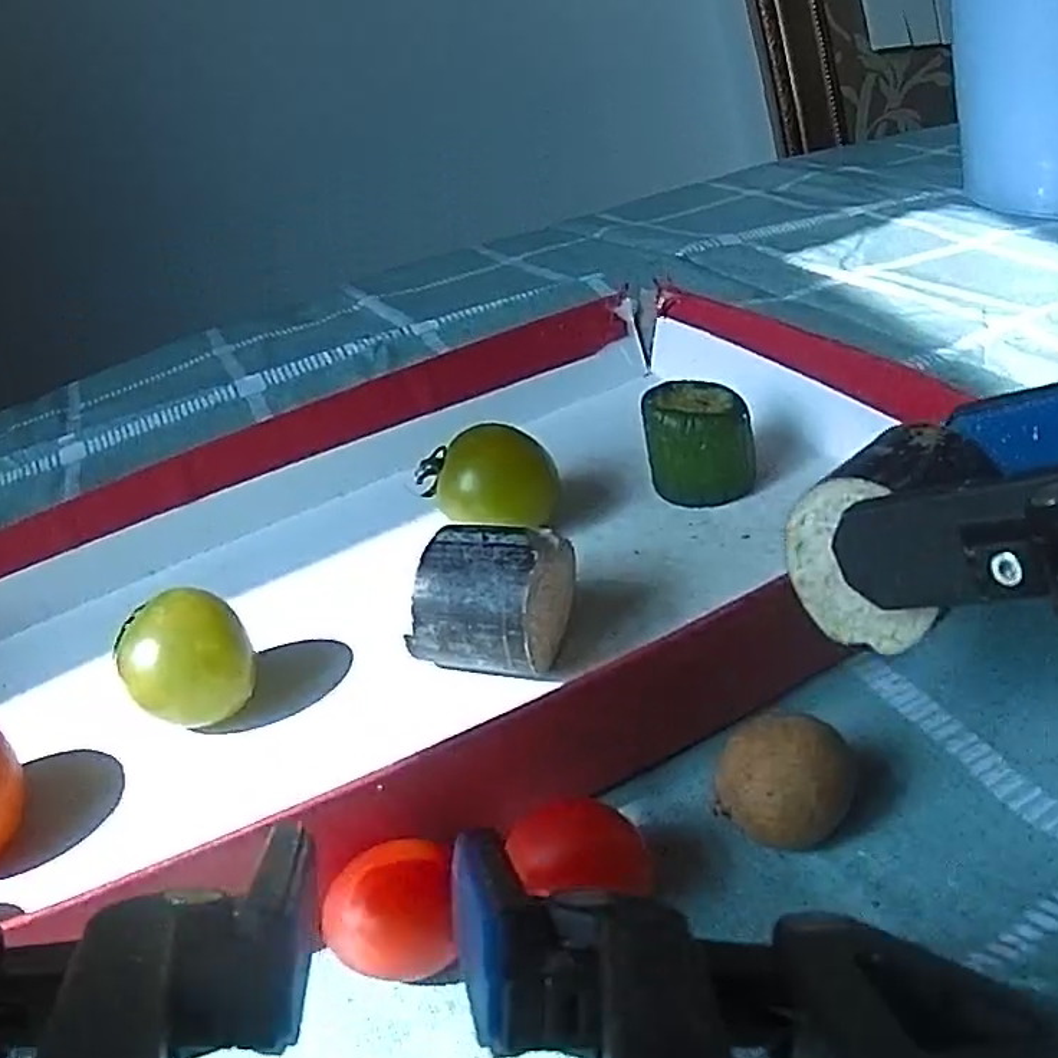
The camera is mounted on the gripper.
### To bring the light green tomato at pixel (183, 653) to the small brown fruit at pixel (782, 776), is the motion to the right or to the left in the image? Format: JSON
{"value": "right"}

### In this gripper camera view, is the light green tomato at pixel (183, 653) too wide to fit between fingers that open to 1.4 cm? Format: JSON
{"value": true}

